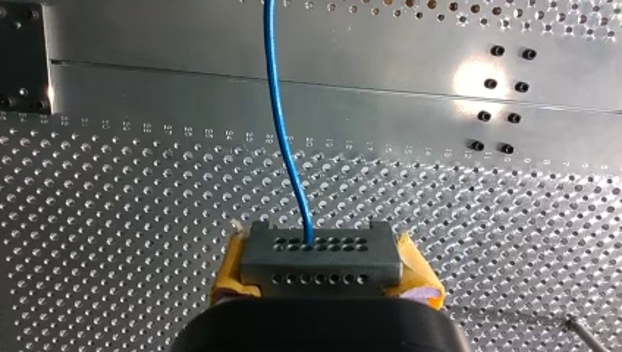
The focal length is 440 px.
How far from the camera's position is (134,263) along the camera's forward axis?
0.48 meters

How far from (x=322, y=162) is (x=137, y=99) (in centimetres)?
18.9

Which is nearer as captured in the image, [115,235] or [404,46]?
[404,46]

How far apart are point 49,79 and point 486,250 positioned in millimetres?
471

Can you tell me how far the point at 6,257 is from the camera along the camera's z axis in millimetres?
476

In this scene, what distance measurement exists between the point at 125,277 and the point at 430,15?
1.350 ft

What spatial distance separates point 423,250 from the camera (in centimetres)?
47.7

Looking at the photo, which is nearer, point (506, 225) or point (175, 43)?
point (175, 43)

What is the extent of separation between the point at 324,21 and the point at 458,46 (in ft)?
0.41

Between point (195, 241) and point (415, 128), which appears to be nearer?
point (415, 128)

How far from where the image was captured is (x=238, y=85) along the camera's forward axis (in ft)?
1.39

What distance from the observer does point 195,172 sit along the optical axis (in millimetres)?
449

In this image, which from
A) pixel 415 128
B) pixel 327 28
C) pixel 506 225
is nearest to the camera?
pixel 327 28

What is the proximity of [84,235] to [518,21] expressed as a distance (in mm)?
480

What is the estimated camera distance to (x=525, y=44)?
41.3 cm

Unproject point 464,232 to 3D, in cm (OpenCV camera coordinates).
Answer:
(16.1, 4.7, 47.1)

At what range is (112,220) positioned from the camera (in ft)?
1.52

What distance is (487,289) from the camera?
1.615 feet

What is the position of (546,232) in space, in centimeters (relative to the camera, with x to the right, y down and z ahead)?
(24.8, 4.7, 47.1)

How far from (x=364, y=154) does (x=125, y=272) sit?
287 millimetres

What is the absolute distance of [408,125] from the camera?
436 mm

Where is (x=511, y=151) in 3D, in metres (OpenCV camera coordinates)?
(0.197, -0.036, 0.440)

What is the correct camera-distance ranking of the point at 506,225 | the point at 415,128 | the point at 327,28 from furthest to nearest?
the point at 506,225 → the point at 415,128 → the point at 327,28
